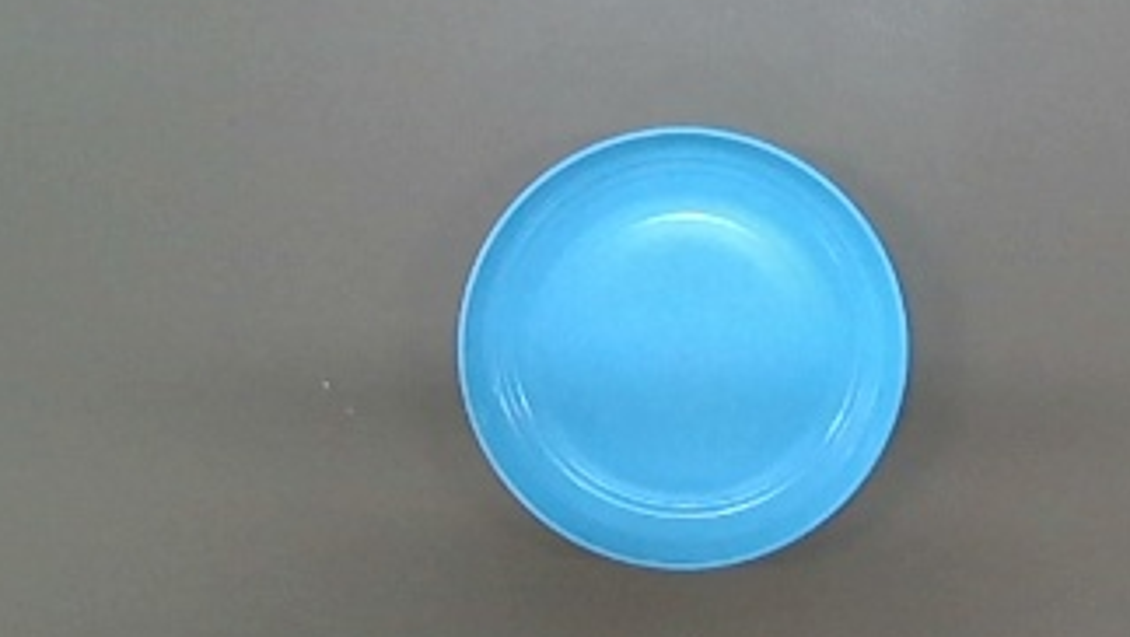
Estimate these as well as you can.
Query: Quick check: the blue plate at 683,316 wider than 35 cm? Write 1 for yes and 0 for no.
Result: 0
